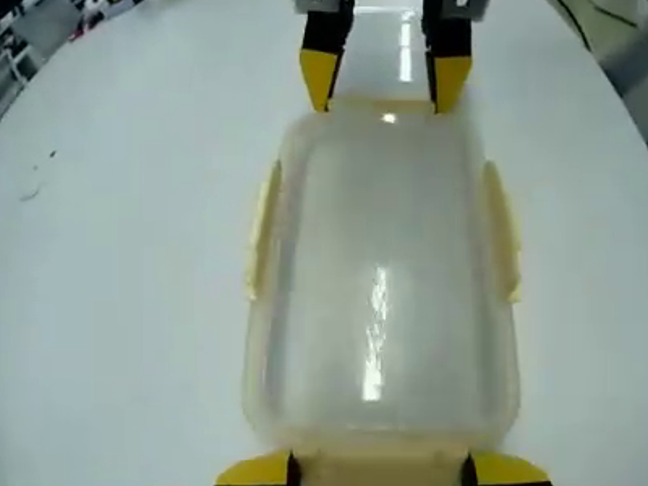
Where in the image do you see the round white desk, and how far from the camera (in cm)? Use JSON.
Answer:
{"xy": [98, 276], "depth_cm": 19.9}

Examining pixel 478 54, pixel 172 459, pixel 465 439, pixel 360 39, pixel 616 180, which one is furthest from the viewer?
pixel 360 39

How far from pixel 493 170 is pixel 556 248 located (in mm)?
57

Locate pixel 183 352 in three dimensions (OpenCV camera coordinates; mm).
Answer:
(-75, 53, 162)

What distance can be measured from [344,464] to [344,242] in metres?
0.10

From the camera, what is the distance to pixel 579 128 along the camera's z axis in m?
0.20

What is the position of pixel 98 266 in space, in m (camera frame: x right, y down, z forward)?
(-0.159, 0.009, 0.203)

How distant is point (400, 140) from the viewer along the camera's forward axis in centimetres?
18.2

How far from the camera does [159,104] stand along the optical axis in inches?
11.14

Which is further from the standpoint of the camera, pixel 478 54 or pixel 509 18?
pixel 509 18

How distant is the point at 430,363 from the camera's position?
0.417 ft

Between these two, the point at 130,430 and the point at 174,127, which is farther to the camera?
the point at 174,127

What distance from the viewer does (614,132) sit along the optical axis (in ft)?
0.63

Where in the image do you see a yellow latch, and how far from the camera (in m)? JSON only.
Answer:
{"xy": [260, 230], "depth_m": 0.166}

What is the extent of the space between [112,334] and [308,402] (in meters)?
0.13

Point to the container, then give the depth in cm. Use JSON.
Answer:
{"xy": [381, 289], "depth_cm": 14.7}

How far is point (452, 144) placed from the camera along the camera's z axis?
18.3cm

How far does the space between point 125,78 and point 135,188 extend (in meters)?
0.23

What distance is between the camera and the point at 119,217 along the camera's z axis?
219mm

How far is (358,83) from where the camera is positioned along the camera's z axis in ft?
0.79
